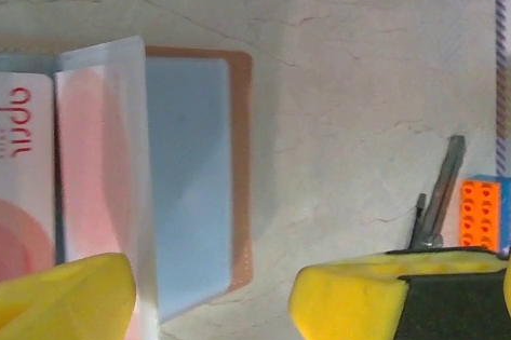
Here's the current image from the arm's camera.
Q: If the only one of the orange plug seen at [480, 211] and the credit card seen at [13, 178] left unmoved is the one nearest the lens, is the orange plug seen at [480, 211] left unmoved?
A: no
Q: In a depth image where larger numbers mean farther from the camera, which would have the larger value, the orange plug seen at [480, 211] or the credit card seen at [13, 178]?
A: the orange plug
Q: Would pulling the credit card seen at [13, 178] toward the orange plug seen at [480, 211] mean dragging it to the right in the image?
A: yes
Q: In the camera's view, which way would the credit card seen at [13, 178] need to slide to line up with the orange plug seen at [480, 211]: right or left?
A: right
